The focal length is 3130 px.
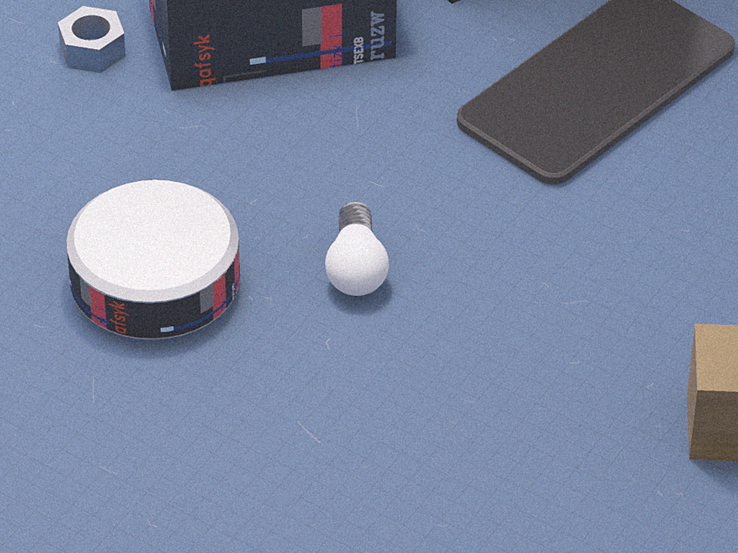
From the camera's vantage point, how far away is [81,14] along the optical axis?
1688 mm

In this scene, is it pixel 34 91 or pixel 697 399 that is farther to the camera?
pixel 34 91

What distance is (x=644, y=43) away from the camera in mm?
1687

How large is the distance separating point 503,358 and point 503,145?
0.14 m

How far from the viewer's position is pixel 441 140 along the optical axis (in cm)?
164.5

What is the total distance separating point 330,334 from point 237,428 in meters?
0.08

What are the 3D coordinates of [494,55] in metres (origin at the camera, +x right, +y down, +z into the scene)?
(0.068, -0.119, 1.692)

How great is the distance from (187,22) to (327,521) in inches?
12.34

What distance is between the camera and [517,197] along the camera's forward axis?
161.5 cm

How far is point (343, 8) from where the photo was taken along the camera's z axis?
5.432ft

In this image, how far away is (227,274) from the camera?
1537 mm

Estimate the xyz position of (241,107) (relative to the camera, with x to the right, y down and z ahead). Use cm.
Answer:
(-6.8, -9.0, 166.2)

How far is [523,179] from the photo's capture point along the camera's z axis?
1.62 m

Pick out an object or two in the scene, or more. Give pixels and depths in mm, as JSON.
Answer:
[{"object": "phone", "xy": [594, 85], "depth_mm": 1663}, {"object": "bulb", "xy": [356, 253], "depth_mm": 1544}]

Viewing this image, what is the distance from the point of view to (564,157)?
1.62 meters

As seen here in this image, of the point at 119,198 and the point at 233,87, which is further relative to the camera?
the point at 233,87

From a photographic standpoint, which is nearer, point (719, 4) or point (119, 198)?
point (119, 198)

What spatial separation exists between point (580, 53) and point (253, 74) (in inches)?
6.94
